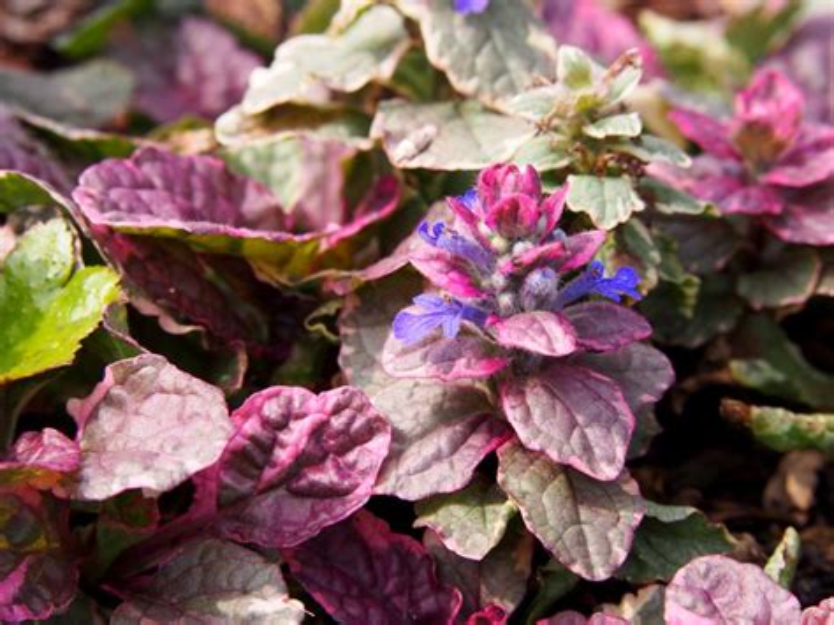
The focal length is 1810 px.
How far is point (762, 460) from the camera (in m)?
0.383
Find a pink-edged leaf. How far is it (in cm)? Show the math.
Pixel: (414, 404)
Opposite edges: (358, 293), (460, 488)
Size in the image = √((460 − 358)² + (488 − 293)²) = 220 px
True size ≈ 3.9 cm
Distance from the camera = focal length × true size / size in the image = 1810 × 3.9 / 220 = 32.1 cm
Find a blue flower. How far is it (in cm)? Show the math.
Pixel: (435, 317)
Opposite edges: (395, 324), (482, 310)
Size in the image = √((482 − 395)² + (324 − 310)²) = 88 px
True size ≈ 1.5 cm
Distance from the camera = focal length × true size / size in the image = 1810 × 1.5 / 88 = 30.9 cm
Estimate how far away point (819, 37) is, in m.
0.472
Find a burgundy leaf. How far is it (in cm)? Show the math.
Pixel: (178, 198)
Opposite edges: (80, 183), (282, 212)
Size in the image = √((282 − 80)² + (212 − 183)²) = 204 px
True size ≈ 4.0 cm
Distance from the camera = focal length × true size / size in the image = 1810 × 4.0 / 204 = 35.5 cm
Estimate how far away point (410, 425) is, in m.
0.321
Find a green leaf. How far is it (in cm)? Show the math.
Pixel: (447, 134)
Opposite edges: (372, 131), (530, 138)
Size in the image = √((530 − 372)² + (138 − 131)²) = 158 px
True size ≈ 3.1 cm
Distance from the camera = focal length × true size / size in the image = 1810 × 3.1 / 158 = 35.5 cm
